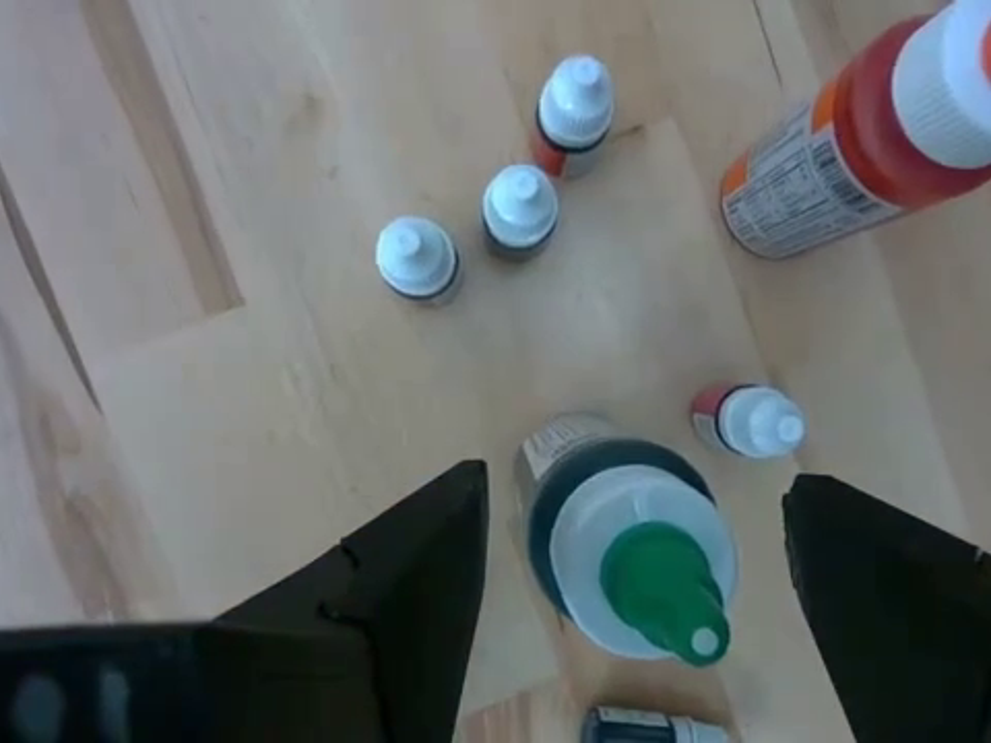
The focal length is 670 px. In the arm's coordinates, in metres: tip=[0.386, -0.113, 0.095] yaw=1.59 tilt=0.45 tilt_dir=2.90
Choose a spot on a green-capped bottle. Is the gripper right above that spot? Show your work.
Green-capped bottle: pixel (628, 558)
Spot straight below the gripper: (645, 494)
Gap right in the image ≈ -0.006 m
Gap up in the image ≈ -0.007 m
Image right, in the arm's axes = (cos(yaw), sin(yaw)) = (cos(1.59), sin(1.59)) = (-0.019, 1.000)
Image up, in the arm's axes = (-sin(yaw), cos(yaw)) = (-1.000, -0.019)
Move = gap right × image right + gap up × image up = -0.006 × (-0.019, 1.000) + (-0.007) × (-1.000, -0.019) = (0.007, -0.006) m
Target = tip + move = (0.386, -0.113) + (0.007, -0.006) = (0.393, -0.119) m
Length of the move = √(0.007² + (-0.006)²) = 0.009 m
Lined up (within 0.02 m)? 0.009 < 0.02, so yes
